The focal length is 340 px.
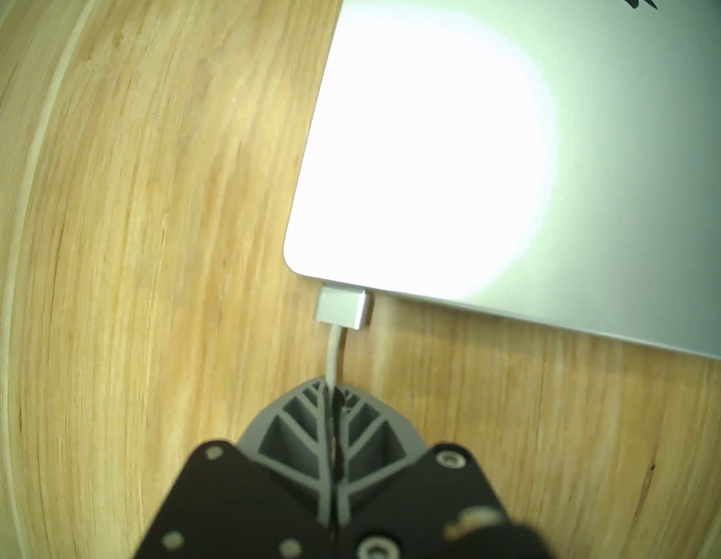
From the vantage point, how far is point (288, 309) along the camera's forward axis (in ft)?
0.41

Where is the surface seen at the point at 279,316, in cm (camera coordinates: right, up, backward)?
(-3.0, -1.4, -12.6)

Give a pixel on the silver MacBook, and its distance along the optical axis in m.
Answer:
(516, 148), 0.108 m

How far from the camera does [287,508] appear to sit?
5.9 cm

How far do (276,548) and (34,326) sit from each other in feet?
0.57

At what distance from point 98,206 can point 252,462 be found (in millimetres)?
144

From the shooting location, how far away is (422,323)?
121mm

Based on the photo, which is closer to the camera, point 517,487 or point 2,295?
point 517,487

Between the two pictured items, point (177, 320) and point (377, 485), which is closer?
point (377, 485)

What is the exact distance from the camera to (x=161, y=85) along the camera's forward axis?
0.475 ft

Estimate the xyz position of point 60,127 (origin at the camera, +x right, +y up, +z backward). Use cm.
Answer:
(-16.2, 8.5, -15.0)

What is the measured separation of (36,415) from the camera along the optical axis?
0.434ft

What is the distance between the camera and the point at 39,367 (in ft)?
0.44

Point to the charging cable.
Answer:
(333, 356)

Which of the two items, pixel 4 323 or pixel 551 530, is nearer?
pixel 551 530

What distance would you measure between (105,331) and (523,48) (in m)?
0.20

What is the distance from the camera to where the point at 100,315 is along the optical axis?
13.4 centimetres

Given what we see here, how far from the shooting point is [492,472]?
0.11 metres

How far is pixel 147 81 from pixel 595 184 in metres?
0.20
